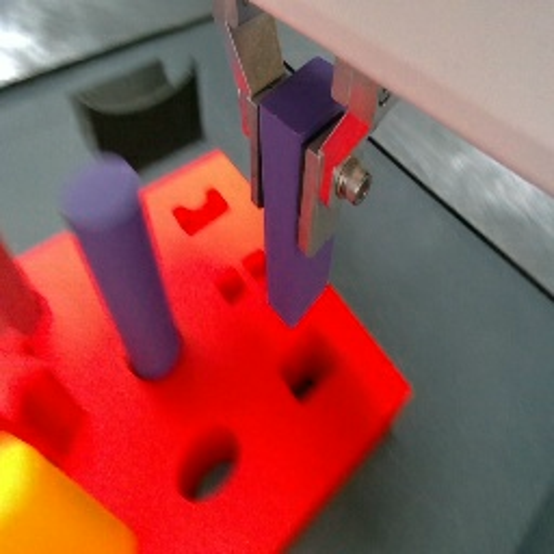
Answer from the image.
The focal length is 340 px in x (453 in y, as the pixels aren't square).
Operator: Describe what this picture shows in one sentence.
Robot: A metal gripper holds a purple rectangular block above a red board with holes, with a purple cylinder standing in the board and something yellow in the corner.
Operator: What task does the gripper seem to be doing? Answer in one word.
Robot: Insertion
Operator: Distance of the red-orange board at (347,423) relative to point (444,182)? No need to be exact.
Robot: 26 cm
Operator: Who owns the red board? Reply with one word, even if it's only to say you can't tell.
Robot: Unknown
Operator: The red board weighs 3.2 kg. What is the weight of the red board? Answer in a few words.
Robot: 3.2 kg
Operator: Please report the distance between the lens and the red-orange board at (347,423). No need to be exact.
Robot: 20 cm
